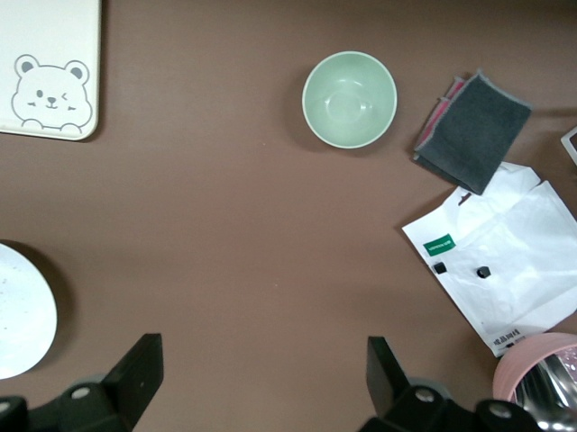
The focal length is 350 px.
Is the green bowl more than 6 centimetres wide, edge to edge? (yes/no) yes
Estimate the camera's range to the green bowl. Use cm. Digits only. 48.8
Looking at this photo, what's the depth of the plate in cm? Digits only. 54.0
